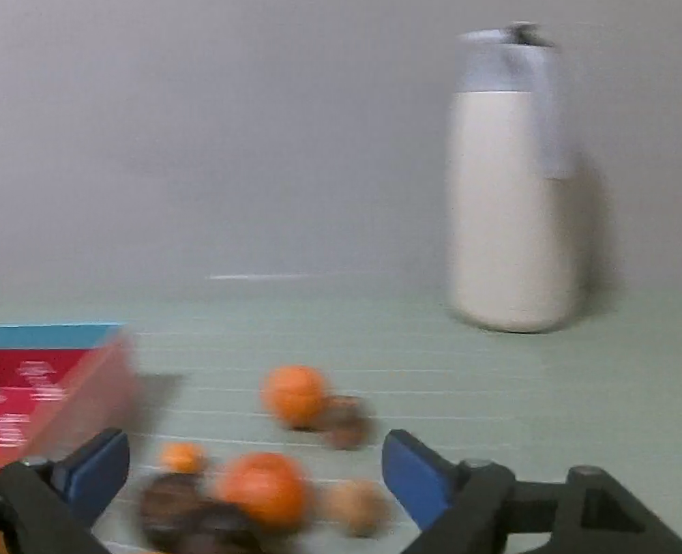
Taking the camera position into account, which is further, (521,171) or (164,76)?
(164,76)

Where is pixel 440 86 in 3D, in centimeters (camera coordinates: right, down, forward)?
(11.4, -20.7, 52.3)

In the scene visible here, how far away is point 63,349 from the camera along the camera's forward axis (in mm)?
354

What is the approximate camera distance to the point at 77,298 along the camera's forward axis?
64.1 centimetres

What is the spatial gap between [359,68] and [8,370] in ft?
1.522

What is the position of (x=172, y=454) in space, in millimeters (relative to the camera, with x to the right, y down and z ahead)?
(-94, 100, 264)

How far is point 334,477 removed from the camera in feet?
0.890

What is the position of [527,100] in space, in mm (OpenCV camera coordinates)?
(147, -136, 358)

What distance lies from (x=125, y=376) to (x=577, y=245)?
40.5cm

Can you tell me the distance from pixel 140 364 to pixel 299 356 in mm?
141

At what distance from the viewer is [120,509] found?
0.775 ft

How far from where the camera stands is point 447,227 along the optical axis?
56.1 cm

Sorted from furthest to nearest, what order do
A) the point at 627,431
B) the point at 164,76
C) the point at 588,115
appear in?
the point at 164,76
the point at 588,115
the point at 627,431

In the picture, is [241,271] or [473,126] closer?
[473,126]

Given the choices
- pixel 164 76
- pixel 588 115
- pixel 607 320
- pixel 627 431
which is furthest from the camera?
pixel 164 76

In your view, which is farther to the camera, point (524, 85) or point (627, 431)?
point (524, 85)

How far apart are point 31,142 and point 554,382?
68.4 cm

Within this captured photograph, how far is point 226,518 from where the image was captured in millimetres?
194

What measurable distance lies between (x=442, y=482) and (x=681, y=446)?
0.869 ft

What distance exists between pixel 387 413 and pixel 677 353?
283 millimetres

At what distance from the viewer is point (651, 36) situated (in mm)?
470

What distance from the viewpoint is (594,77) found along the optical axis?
49.6cm

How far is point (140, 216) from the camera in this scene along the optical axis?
600mm
